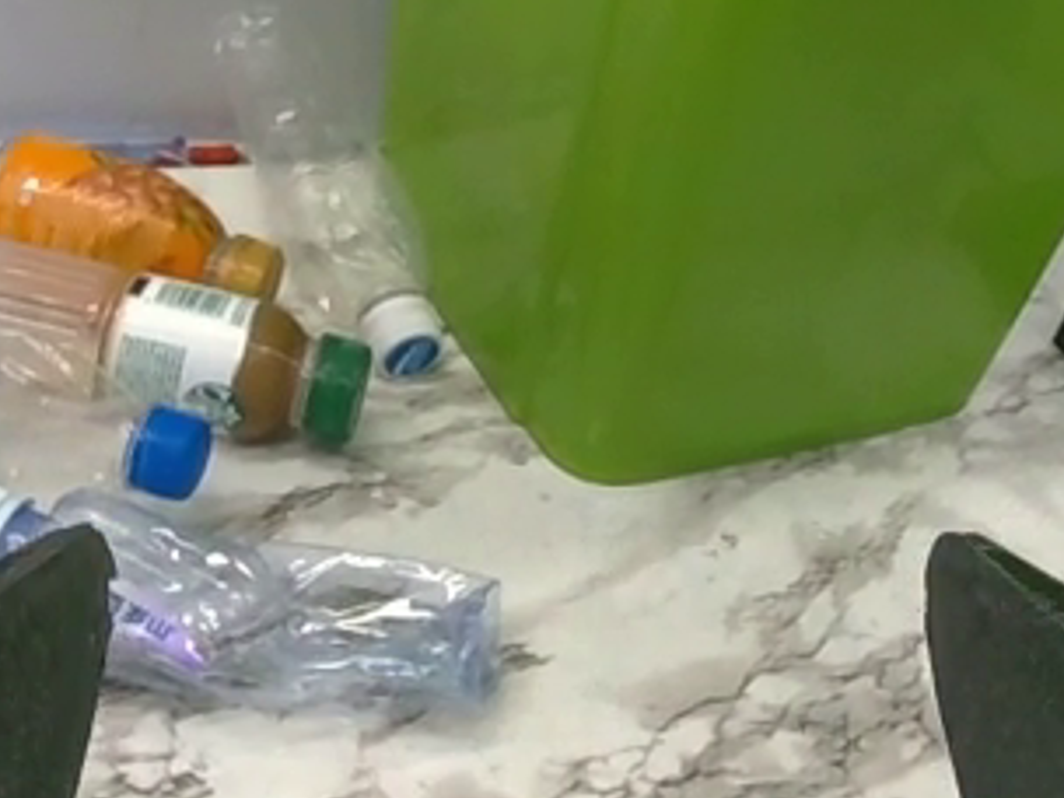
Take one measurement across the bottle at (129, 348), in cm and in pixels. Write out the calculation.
Real size ≈ 4.4 cm
Edge pixels: (118, 390), (149, 275)
Size in pixels = √((149 - 118)² + (390 - 275)²) = 119 px
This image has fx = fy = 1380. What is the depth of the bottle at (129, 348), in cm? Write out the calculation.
Depth = focal length × real size / size in pixels = 1380 × 4.4 / 119 = 51.0 cm
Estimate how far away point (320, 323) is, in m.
0.589
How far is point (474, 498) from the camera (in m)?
0.531
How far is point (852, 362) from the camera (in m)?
0.569
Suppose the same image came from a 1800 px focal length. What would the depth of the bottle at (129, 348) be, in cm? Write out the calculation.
Depth = focal length × real size / size in pixels = 1800 × 4.4 / 119 = 66.6 cm
